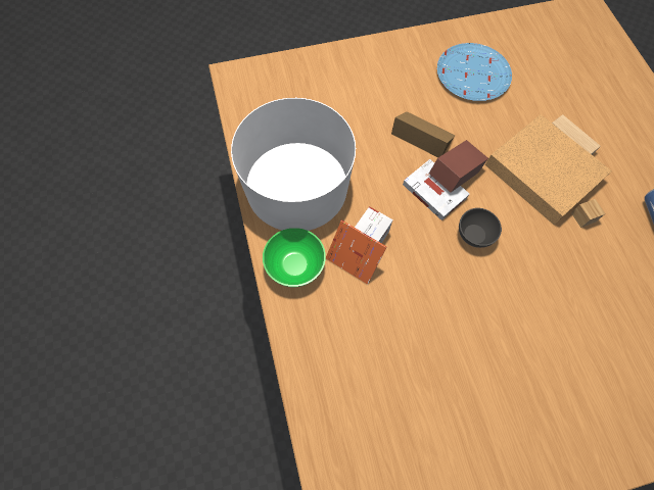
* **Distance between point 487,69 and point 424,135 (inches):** 12.0
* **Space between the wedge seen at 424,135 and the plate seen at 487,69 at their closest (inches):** 3.9
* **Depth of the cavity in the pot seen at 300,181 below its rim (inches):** 5.6
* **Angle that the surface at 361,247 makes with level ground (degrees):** 59
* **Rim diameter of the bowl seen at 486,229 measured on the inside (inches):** 3.2
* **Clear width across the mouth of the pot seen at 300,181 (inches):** 9.3
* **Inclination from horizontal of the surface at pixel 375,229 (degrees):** 0
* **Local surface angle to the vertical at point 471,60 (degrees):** 90
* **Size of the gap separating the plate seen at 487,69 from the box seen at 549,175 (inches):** 4.2
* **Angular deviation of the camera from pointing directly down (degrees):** 23
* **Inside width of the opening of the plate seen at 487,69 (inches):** 7.1
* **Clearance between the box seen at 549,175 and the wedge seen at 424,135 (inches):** 3.7
